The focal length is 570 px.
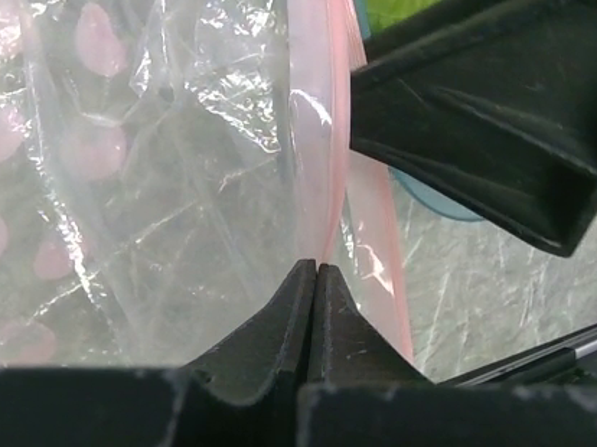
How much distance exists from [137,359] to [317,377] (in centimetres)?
27.5

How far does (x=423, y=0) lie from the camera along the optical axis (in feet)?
1.00

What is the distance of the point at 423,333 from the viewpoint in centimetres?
42.6

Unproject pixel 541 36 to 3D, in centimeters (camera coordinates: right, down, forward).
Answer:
(5.6, -4.3, 12.6)

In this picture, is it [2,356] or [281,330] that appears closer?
[281,330]

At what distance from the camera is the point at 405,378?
77 mm

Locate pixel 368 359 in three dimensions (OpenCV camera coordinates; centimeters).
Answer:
(1.1, 2.0, 8.4)

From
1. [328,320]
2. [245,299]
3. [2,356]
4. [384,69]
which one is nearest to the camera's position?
[328,320]

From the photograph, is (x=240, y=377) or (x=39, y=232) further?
(x=39, y=232)

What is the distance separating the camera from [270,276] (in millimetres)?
341

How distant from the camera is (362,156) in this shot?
164 millimetres

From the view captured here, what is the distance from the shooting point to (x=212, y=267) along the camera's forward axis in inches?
13.44

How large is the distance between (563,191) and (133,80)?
244mm

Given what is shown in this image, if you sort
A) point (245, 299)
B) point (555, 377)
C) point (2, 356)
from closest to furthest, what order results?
point (2, 356), point (245, 299), point (555, 377)

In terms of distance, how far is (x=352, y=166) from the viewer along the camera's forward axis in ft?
0.53

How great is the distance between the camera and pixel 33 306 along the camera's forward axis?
1.000 feet

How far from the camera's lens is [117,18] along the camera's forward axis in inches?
12.04

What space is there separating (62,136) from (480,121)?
23.3cm

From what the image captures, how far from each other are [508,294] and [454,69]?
1.212 ft

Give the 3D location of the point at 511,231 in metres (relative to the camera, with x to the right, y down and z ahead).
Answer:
(0.056, 0.002, 0.146)

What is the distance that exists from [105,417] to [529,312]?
501mm

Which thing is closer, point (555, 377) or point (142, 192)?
point (142, 192)

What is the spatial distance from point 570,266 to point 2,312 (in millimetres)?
449
